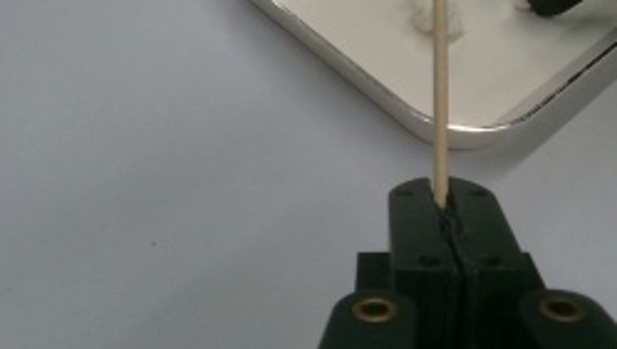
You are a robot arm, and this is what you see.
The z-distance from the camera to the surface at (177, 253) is 16.4 centimetres.
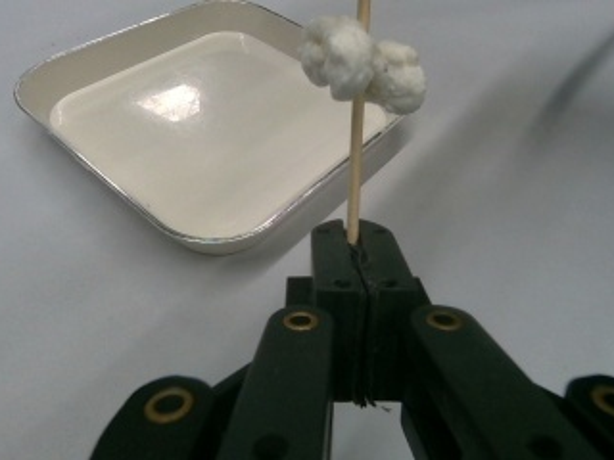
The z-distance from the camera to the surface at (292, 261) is 16.7 centimetres.
